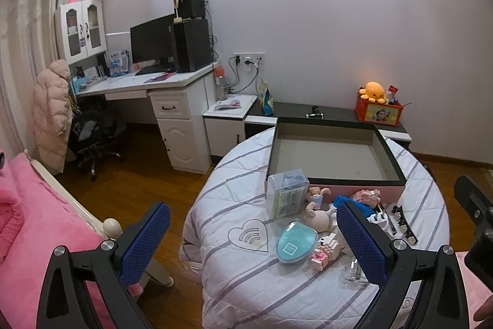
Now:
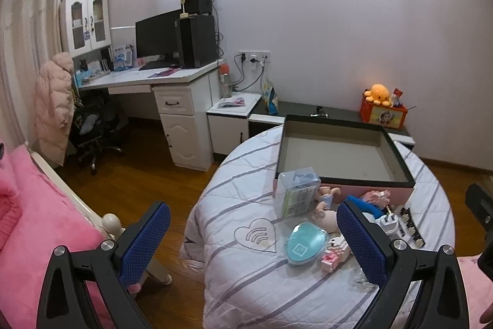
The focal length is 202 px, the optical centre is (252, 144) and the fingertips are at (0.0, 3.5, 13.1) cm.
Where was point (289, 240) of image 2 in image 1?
[280, 240]
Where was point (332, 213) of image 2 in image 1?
[323, 212]
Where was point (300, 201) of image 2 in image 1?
[290, 202]
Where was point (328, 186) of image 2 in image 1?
[318, 187]
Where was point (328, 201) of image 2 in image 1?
[318, 202]
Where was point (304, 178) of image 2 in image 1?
[293, 179]
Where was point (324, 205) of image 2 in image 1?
[314, 206]
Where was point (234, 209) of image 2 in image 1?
[228, 211]
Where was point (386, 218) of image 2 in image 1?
[376, 216]
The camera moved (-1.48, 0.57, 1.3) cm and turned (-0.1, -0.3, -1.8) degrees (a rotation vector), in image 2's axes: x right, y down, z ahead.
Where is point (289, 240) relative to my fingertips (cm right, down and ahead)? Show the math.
Same point in image 1: (280, 240)
Lens distortion: too large to triangulate
Estimated depth: about 25.6 cm
Right of the camera: about 5.2 cm
Down from the camera: about 13.5 cm
From the fingertips = (right, down, depth) - fingertips = (5.2, 13.5, 25.6) - (0.0, 3.5, 13.1) = (5.2, 10.0, 12.5) cm
Would closing now pinch that exact spot? no
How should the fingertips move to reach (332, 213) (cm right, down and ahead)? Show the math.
Same point in image 1: (323, 212)
Lens distortion: too large to triangulate
Estimated depth: about 28.6 cm
Right of the camera: about 12.7 cm
Down from the camera: about 10.8 cm
From the fingertips = (right, down, depth) - fingertips = (12.7, 10.8, 28.6) - (0.0, 3.5, 13.1) = (12.7, 7.3, 15.5) cm
Would closing now pinch that exact spot? no
